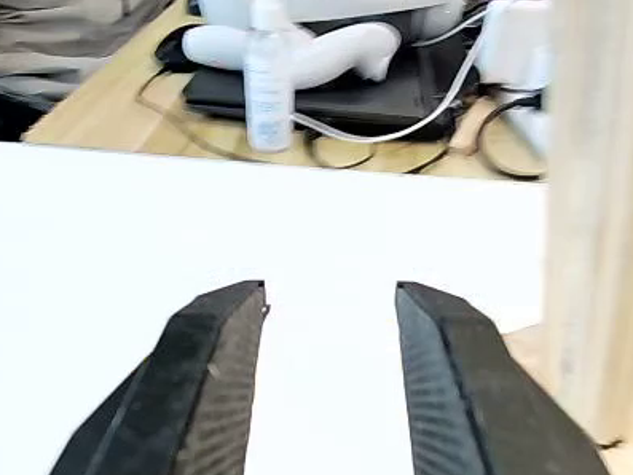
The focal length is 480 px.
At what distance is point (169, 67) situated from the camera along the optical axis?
1.926 ft

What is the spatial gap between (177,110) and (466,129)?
0.28m

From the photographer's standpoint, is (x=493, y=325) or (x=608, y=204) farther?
(x=608, y=204)

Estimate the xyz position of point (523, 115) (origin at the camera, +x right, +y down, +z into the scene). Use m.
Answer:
(0.205, -0.120, 0.484)

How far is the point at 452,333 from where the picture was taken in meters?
0.07

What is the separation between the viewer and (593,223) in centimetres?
14.0

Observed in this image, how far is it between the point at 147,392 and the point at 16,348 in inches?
9.66

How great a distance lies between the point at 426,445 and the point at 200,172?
35.9cm

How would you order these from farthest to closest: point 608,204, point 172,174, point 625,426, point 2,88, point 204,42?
point 2,88, point 204,42, point 172,174, point 625,426, point 608,204

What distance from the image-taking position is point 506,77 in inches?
19.90

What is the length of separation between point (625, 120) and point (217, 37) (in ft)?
1.49

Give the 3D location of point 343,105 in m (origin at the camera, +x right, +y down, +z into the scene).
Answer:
(0.025, -0.121, 0.461)

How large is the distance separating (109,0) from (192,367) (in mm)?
944

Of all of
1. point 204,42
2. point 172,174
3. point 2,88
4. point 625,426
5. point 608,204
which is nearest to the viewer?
point 608,204

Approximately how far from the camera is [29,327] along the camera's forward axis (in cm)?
27.2

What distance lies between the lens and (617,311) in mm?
148

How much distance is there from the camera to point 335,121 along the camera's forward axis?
0.46 metres

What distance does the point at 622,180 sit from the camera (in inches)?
5.07

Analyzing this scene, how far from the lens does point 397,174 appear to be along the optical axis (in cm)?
40.4

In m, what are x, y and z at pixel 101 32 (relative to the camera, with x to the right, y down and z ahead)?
(-0.359, -0.340, 0.858)

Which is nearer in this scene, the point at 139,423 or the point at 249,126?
the point at 139,423

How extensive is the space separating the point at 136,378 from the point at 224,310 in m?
0.02
